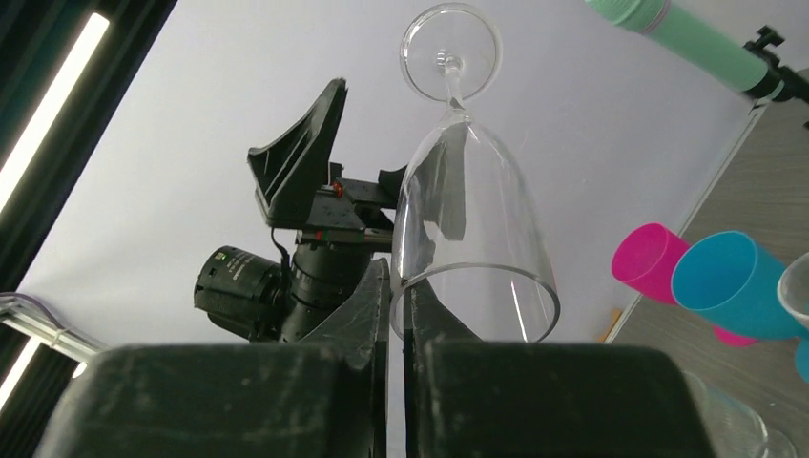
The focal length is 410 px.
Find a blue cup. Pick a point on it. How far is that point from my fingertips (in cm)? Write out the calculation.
Where the fingertips would meet: pixel (398, 277), depth ≈ 14.9 cm
Blue cup: pixel (729, 272), depth ≈ 41.0 cm
Ahead = object depth - fingertip depth = 41.0 - 14.9 = 26.1 cm
Right of the fingertips ≈ 32.7 cm
Down from the fingertips ≈ 2.5 cm
Straight-line distance = √(ahead² + right² + down²) = √(26.1² + 32.7² + 2.5²) = 41.9 cm
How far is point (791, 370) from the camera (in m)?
0.429
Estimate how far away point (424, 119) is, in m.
0.724
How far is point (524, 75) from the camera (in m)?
0.729
